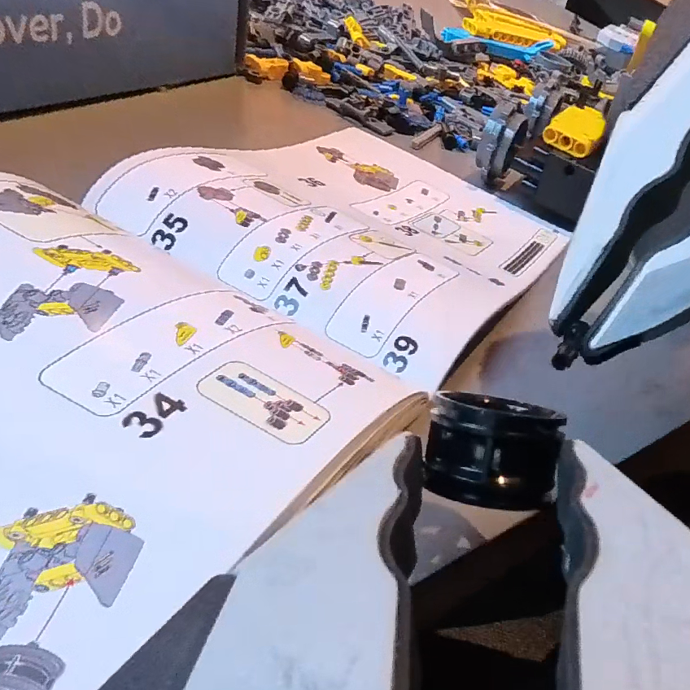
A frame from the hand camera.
From the lens, the spot at column 644, row 658 is about seven centimetres away.
From where the picture was taken, the spot at column 71, row 547 is about thirteen centimetres away.
When the spot at column 465, row 241 and the spot at column 375, row 64 are compared by camera distance, the farther is the spot at column 375, row 64.
